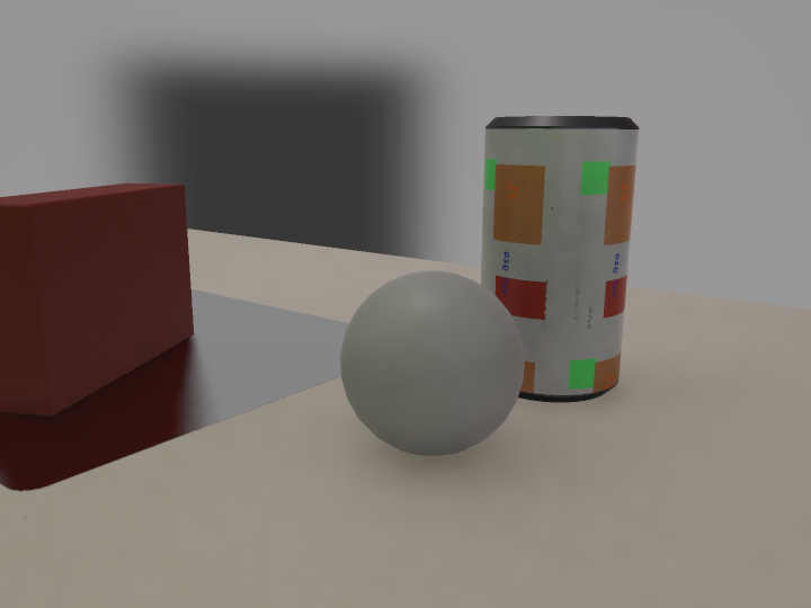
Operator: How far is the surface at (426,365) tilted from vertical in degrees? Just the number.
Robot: 13
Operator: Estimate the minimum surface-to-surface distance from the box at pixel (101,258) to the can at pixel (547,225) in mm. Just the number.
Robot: 167
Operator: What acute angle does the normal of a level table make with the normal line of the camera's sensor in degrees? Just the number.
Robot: 77
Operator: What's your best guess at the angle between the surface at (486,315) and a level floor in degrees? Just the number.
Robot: 50
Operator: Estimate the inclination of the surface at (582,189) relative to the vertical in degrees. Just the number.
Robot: 0
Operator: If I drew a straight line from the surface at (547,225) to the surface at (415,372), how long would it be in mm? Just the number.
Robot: 101
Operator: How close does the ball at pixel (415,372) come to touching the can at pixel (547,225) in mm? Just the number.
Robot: 29
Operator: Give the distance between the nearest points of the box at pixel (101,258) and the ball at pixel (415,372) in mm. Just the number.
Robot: 123
